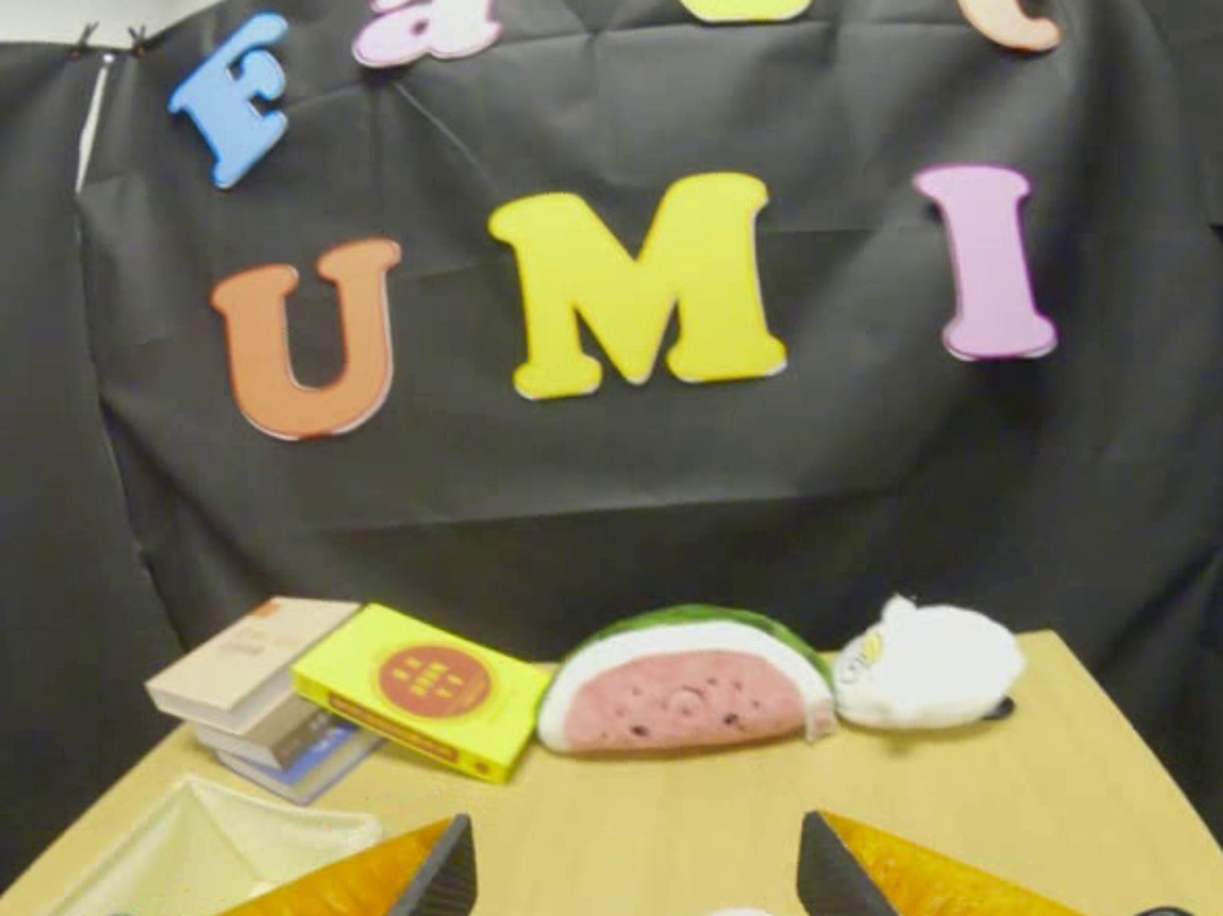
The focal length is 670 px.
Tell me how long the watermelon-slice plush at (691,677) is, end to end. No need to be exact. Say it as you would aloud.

Twenty-seven centimetres

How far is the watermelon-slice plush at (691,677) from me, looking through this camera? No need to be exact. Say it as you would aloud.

Sixty-two centimetres

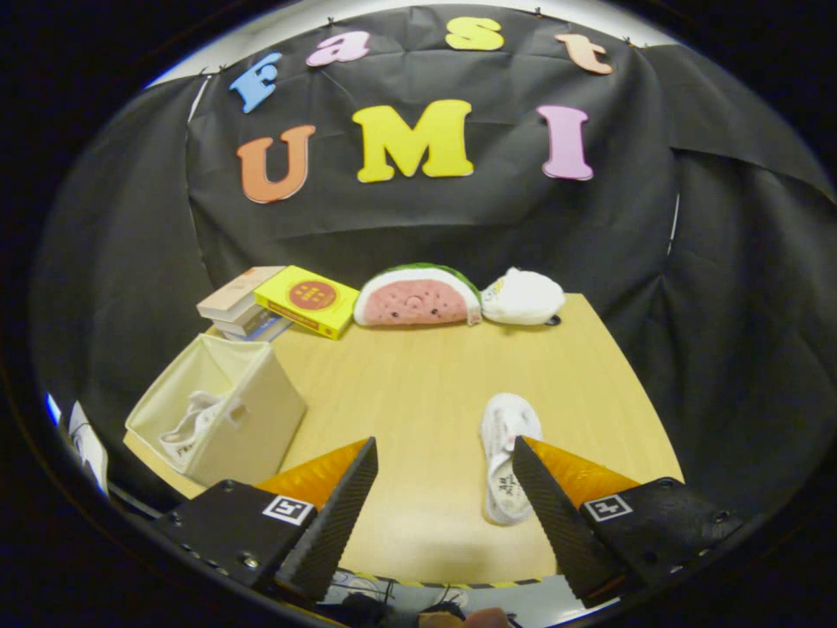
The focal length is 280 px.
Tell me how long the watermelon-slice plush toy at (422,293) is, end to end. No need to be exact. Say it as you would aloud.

Twenty-seven centimetres

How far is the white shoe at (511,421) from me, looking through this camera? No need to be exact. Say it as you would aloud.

Thirty-four centimetres

